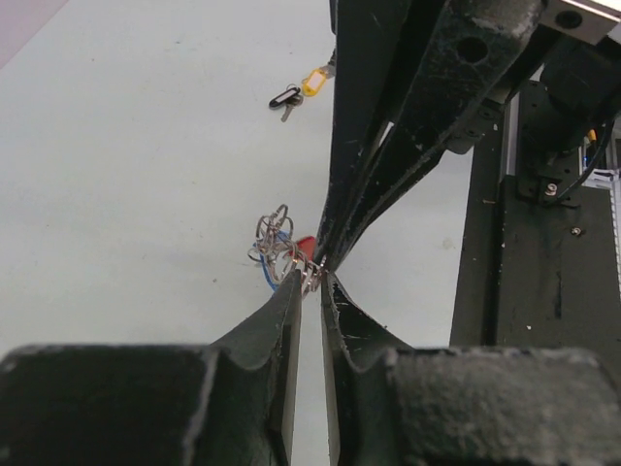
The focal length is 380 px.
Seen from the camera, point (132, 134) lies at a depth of 50.2 cm.
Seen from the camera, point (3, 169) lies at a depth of 47.8 cm.
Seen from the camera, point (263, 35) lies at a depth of 59.3 cm.
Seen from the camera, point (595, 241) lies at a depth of 41.1 cm.
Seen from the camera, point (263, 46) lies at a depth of 58.0 cm.
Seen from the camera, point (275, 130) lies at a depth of 50.0 cm.
